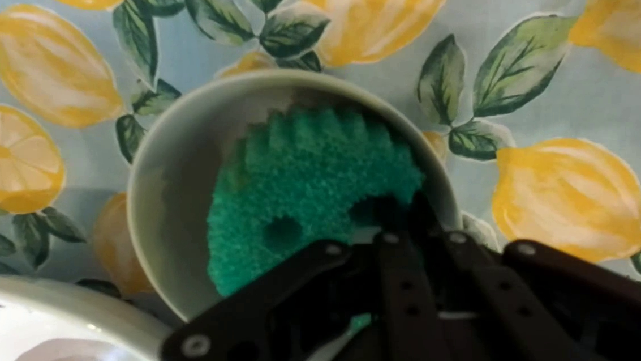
> Of the point at (571, 347) and the green sponge at (304, 178), which is a longer way from the camera?
green sponge at (304, 178)
> Identify the one closer to the camera: the plain off-white bowl at (145, 194) or the point at (370, 176).
point at (370, 176)
> The point at (65, 84) — depth? [m] Digits only.
0.243
> Please estimate how far the plain off-white bowl at (145, 194) lies from the point at (571, 347). [m] Digits only.
0.177
> Which of the point at (546, 83) or the point at (451, 338) is the shorter distance from the camera?
point at (451, 338)
> need distance the point at (418, 86) to the green sponge at (304, 178)
[m] Digits only.
0.094
> How far does the camera sit from the point at (418, 86)? [m] Digits only.
0.214
